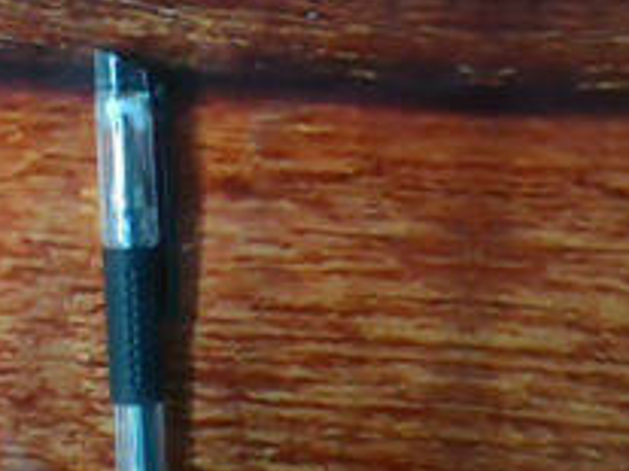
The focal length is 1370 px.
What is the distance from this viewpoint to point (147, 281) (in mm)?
251

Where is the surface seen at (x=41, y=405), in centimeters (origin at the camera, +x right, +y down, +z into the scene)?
(-5.2, 3.3, 25.9)

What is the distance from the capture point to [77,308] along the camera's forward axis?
0.26 meters

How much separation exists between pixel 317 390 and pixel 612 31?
85 mm

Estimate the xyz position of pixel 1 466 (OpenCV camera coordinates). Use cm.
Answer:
(-6.0, 4.5, 26.0)

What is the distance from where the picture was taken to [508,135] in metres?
0.26

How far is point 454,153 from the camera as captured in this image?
0.845ft

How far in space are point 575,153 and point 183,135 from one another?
72 millimetres

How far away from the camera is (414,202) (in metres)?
0.26

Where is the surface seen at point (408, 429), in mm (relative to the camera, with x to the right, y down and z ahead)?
(18, 37, 261)

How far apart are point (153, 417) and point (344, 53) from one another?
0.08 m

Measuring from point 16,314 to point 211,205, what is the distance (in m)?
0.04

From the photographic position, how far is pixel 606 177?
0.26 metres

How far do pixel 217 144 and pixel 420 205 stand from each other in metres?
0.04

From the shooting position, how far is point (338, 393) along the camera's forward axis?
0.26 metres

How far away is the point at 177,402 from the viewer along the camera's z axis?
260 mm

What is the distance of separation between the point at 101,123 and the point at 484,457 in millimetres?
95

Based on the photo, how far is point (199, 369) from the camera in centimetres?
25.9
